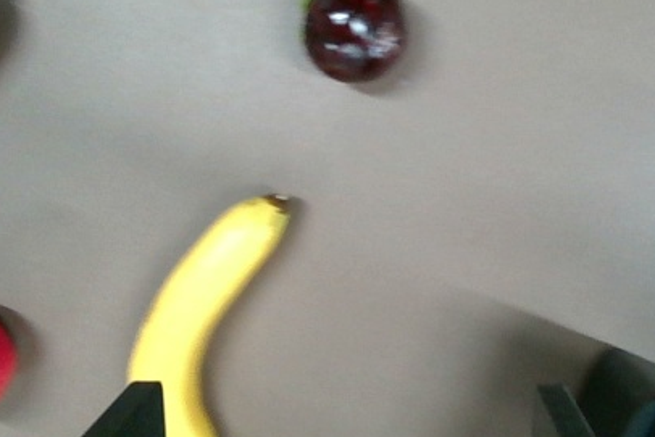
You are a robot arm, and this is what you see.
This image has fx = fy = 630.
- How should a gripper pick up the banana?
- Gently, around its middle
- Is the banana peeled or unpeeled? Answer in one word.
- Unpeeled
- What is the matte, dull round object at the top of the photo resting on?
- The round object at the top is shiny, not matte, and it rests on a plain grey surface.
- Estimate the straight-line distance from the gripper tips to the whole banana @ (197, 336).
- 23.2 cm
